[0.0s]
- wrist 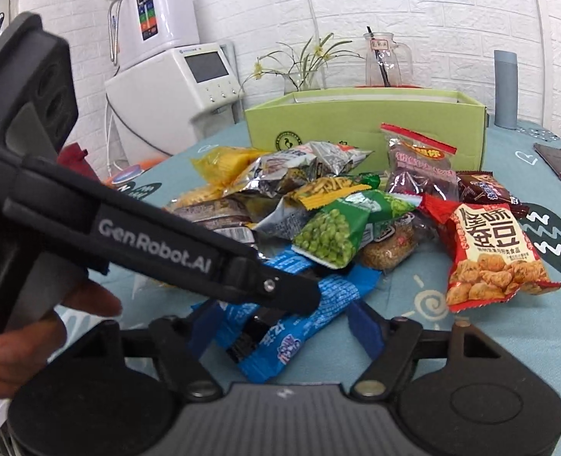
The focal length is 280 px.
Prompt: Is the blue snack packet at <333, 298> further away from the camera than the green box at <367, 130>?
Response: no

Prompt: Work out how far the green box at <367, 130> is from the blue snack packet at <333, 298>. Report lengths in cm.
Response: 20.9 centimeters

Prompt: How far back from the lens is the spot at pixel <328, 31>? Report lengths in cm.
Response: 67.6 centimeters

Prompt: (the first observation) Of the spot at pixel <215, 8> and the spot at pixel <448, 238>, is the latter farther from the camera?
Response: no

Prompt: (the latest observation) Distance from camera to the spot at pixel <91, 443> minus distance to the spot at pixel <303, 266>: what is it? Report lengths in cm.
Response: -13.7 centimeters

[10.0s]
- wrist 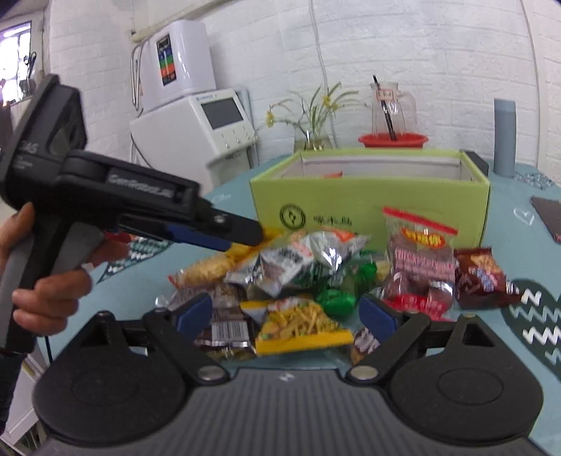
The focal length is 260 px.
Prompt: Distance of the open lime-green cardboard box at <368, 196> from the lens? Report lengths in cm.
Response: 26.5 centimeters

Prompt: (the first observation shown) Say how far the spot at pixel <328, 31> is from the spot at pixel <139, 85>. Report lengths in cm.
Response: 60.4 centimeters

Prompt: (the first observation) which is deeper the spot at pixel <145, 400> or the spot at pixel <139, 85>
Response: the spot at pixel <139, 85>

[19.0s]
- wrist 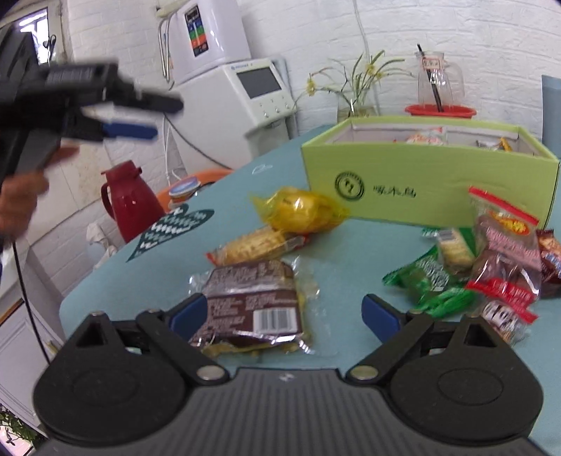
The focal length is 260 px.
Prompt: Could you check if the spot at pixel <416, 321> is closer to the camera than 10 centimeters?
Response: yes

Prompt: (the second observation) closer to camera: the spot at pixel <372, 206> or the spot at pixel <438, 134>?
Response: the spot at pixel <372, 206>

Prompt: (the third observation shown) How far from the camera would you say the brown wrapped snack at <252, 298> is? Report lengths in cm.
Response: 19.0 centimeters

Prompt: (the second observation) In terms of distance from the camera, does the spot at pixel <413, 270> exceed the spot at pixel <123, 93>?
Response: no

